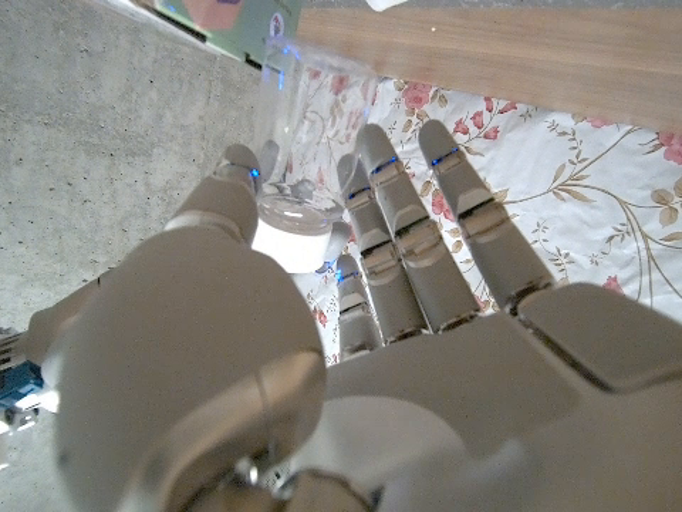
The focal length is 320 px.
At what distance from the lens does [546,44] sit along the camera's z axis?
259mm

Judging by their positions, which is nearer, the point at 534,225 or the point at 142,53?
the point at 534,225

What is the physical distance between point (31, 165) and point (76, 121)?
107 millimetres

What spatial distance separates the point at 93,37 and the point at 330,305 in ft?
2.148

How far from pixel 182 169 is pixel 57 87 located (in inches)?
9.62

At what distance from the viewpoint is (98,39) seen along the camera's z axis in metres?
0.593

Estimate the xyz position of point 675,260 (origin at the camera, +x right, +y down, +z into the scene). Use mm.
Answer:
(380, 5, 352)

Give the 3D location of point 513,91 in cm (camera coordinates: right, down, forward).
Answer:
(22.2, -19.4, 40.8)

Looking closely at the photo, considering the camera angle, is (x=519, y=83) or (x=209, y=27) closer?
(x=209, y=27)

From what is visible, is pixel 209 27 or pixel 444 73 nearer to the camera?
pixel 209 27

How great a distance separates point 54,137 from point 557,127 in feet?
2.776

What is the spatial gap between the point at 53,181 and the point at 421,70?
0.706m

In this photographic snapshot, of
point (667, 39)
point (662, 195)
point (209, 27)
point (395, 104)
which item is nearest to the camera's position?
point (209, 27)

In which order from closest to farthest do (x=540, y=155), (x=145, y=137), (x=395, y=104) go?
1. (x=540, y=155)
2. (x=395, y=104)
3. (x=145, y=137)

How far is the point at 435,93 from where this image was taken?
0.552 meters

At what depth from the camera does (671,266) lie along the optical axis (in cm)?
35.5

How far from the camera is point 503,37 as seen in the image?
0.274 meters

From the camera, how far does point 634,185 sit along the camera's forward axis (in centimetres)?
37.3

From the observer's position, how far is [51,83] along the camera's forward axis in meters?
0.576

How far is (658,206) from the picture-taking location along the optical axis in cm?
35.9

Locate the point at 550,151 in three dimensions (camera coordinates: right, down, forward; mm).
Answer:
(288, -131, 432)

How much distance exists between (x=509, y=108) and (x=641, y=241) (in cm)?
23.2

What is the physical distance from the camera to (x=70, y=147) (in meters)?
0.624
